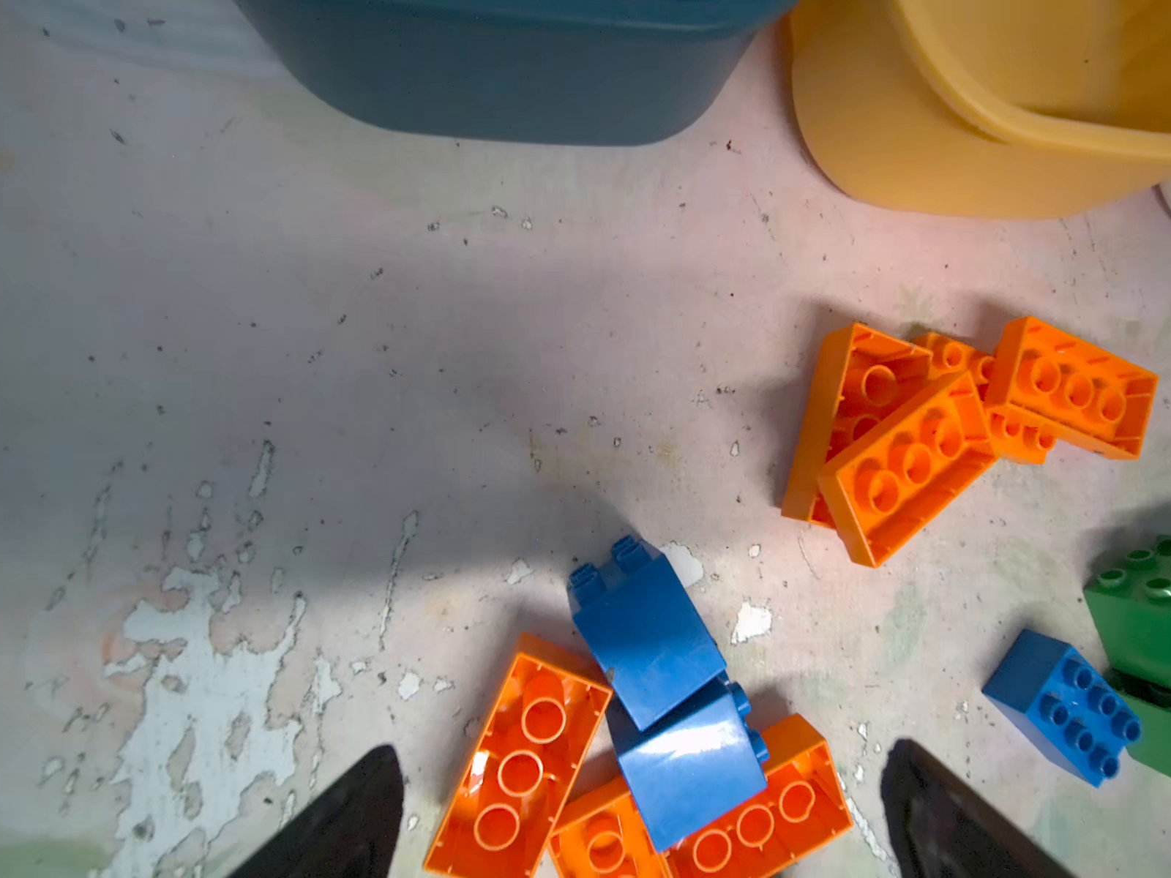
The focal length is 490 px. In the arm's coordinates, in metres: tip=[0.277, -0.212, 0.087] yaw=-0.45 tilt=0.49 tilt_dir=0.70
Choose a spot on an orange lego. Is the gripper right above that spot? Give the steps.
Orange lego: pixel (549, 708)
Where the gripper would land: (600, 662)
Gap right in the picture ≈ -0.014 m
Gap up in the picture ≈ -0.018 m
Picture right, in the arm's axes = (cos(yaw), sin(yaw)) = (cos(-0.45), sin(-0.45)) = (0.900, -0.435)
Picture up, in the arm's axes = (-sin(yaw), cos(yaw)) = (0.435, 0.900)
Move = gap right × picture right + gap up × picture up = -0.014 × (0.900, -0.435) + (-0.018) × (0.435, 0.900) = (-0.020, -0.010) m
Goal = tip + move = (0.277, -0.212) + (-0.020, -0.010) = (0.257, -0.222) m
Length of the move = √((-0.020)² + (-0.010)²) = 0.022 m
Lined up (within 0.02 m)? 0.022 ≥ 0.02, so no
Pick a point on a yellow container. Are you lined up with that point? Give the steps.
Yellow container: pixel (973, 107)
Where the gripper would land: (600, 662)
Gap right in the picture ≈ 0.085 m
Gap up in the picture ≈ 0.133 m
Picture right, in the arm's axes = (cos(yaw), sin(yaw)) = (cos(-0.45), sin(-0.45)) = (0.900, -0.435)
Picture up, in the arm's axes = (-sin(yaw), cos(yaw)) = (0.435, 0.900)
Move = gap right × picture right + gap up × picture up = 0.085 × (0.900, -0.435) + 0.133 × (0.435, 0.900) = (0.134, 0.083) m
Goal = tip + move = (0.277, -0.212) + (0.134, 0.083) = (0.411, -0.129) m
Length of the move = √(0.134² + 0.083²) = 0.158 m
Lined up (within 0.02 m)? 0.158 ≥ 0.02, so no
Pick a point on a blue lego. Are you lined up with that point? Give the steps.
Blue lego: pixel (1046, 687)
Where the gripper would land: (600, 662)
Gap right in the picture ≈ 0.175 m
Gap up in the picture ≈ -0.027 m
Picture right, in the arm's axes = (cos(yaw), sin(yaw)) = (cos(-0.45), sin(-0.45)) = (0.900, -0.435)
Picture up, in the arm's axes = (-sin(yaw), cos(yaw)) = (0.435, 0.900)
Move = gap right × picture right + gap up × picture up = 0.175 × (0.900, -0.435) + (-0.027) × (0.435, 0.900) = (0.146, -0.100) m
Goal = tip + move = (0.277, -0.212) + (0.146, -0.100) = (0.423, -0.312) m
Length of the move = √(0.146² + (-0.100)²) = 0.177 m
Lined up (within 0.02 m)? 0.177 ≥ 0.02, so no
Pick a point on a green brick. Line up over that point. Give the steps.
Green brick: pixel (1164, 605)
Where the gripper would land: (600, 662)
Gap right in the picture ≈ 0.218 m
Gap up in the picture ≈ 0.003 m
Picture right, in the arm's axes = (cos(yaw), sin(yaw)) = (cos(-0.45), sin(-0.45)) = (0.900, -0.435)
Picture up, in the arm's axes = (-sin(yaw), cos(yaw)) = (0.435, 0.900)
Move = gap right × picture right + gap up × picture up = 0.218 × (0.900, -0.435) + 0.003 × (0.435, 0.900) = (0.198, -0.092) m
Goal = tip + move = (0.277, -0.212) + (0.198, -0.092) = (0.475, -0.304) m
Length of the move = √(0.198² + (-0.092)²) = 0.218 m
Lined up before the move (within 0.02 m)? 0.218 ≥ 0.02, so no
